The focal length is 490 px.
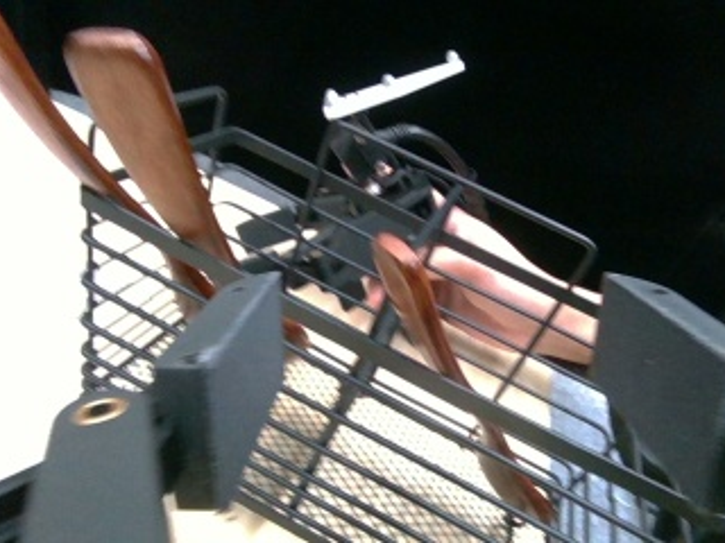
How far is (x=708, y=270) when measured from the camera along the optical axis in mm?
1107

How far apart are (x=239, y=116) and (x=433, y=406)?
1.249 meters

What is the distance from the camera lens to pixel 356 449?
0.248 meters

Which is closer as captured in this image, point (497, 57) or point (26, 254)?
point (26, 254)

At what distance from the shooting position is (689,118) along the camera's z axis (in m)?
0.965

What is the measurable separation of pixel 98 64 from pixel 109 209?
0.062 meters

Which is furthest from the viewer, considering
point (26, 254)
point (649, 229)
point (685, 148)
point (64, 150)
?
point (649, 229)

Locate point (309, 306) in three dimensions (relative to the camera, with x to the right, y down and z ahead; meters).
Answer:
(-0.014, 0.009, 0.133)

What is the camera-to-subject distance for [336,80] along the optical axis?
1.214 m

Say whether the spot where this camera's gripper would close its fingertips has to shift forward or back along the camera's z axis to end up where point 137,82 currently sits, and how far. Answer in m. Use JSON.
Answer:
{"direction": "back", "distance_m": 0.018}

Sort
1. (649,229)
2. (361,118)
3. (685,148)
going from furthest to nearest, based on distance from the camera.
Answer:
(649,229), (685,148), (361,118)

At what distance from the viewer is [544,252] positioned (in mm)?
1206

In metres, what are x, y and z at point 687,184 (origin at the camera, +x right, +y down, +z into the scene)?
(0.716, -0.192, 1.029)

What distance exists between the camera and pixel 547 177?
1.136 meters

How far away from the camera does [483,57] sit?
3.473ft

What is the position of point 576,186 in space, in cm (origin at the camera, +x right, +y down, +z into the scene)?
(50.4, -20.0, 112.1)

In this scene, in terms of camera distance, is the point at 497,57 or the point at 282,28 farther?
the point at 282,28

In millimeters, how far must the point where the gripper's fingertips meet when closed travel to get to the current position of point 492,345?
246

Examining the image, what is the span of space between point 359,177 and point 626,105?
0.967m

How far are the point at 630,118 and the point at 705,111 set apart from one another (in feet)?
0.458

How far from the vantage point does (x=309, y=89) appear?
125.2 cm

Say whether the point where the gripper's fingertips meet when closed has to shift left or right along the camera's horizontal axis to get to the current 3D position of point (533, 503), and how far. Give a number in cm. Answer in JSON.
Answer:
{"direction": "right", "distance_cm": 5.1}

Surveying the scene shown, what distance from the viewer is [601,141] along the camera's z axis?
3.443 ft

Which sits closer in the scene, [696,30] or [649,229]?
[696,30]

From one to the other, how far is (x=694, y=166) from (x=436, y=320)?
1158 millimetres

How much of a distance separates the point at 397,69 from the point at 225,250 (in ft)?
3.633

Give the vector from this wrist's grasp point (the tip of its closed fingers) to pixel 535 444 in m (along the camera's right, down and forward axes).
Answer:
(0.027, 0.037, 0.011)
